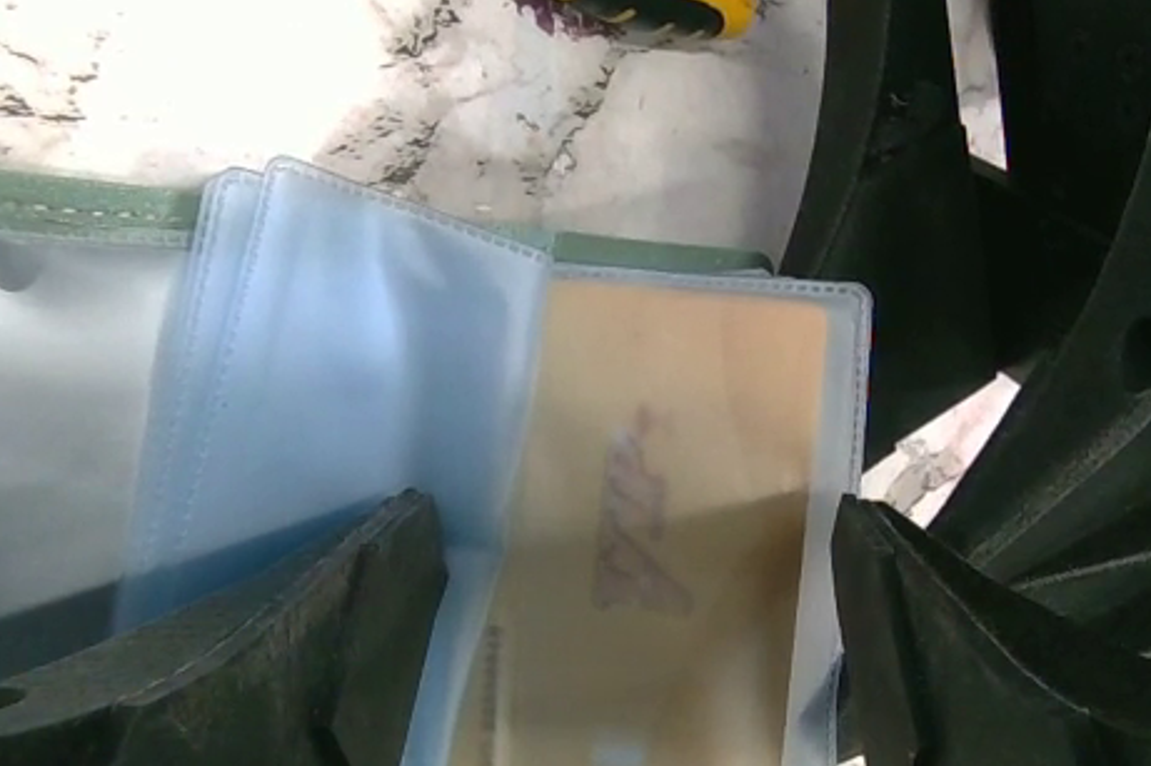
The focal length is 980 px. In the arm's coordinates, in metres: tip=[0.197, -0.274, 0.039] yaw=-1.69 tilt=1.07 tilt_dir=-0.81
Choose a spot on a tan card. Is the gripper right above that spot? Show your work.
Tan card: at (630, 672)
Where the gripper would land: (603, 516)
Offset right in the image ≈ 0.000 m
Offset up in the image ≈ -0.023 m
Image right, in the arm's axes = (cos(yaw), sin(yaw)) = (cos(-1.69), sin(-1.69)) = (-0.119, -0.993)
Image up, in the arm's axes = (-sin(yaw), cos(yaw)) = (0.993, -0.119)
Move = offset right * image right + offset up * image up = 0.000 * (-0.119, -0.993) + (-0.023) * (0.993, -0.119) = (-0.023, 0.003) m
Goal = tip + move = (0.197, -0.274) + (-0.023, 0.003) = (0.174, -0.271) m
Length of the move = sqrt((-0.023)^2 + 0.003^2) = 0.023 m
Lined up (within 0.02 m)? 0.023 >= 0.02, so no
